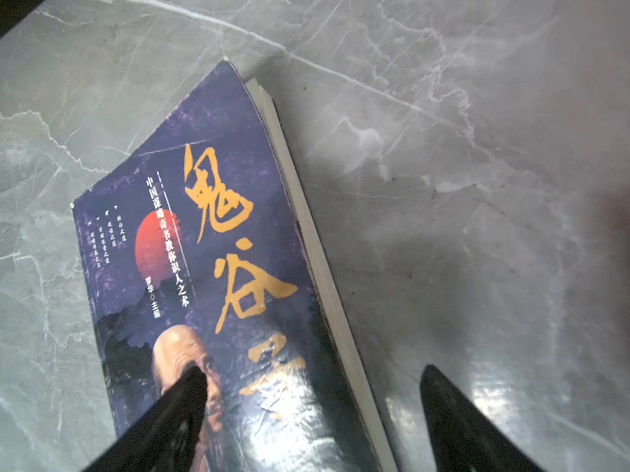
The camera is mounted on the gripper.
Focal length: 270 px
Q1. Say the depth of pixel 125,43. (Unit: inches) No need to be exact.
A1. about 7in

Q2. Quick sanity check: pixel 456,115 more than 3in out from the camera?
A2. yes

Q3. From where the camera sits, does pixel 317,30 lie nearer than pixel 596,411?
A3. no

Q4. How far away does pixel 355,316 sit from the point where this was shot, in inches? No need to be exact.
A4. about 5in

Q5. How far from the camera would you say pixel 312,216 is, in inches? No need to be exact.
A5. about 5in

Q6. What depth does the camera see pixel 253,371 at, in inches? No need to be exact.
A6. about 5in

